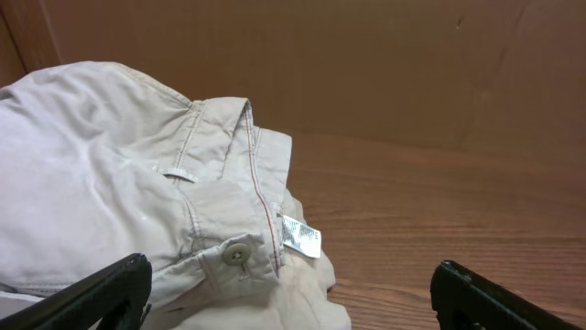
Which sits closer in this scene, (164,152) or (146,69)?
(164,152)

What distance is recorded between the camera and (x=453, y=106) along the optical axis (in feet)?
1.94

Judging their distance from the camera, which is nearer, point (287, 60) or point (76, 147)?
point (76, 147)

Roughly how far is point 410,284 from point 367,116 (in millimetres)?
371

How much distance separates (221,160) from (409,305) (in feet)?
0.75

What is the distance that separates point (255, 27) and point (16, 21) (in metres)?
0.43

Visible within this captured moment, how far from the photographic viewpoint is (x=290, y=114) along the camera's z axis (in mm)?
608

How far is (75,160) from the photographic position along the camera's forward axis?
21.0 cm

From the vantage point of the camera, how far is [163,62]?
1.836 ft

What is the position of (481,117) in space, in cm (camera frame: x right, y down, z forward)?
(38.0, -9.8, 60.1)

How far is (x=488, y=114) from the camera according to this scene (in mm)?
596

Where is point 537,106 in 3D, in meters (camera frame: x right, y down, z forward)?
(0.485, -0.118, 0.586)

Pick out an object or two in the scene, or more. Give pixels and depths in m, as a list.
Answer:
- beige shorts (111,174): 0.203 m

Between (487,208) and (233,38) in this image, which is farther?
(233,38)

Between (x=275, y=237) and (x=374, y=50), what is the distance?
45.5cm

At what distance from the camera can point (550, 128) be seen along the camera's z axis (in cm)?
61.0

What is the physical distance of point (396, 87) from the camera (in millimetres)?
573

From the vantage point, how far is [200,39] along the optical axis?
1.757ft
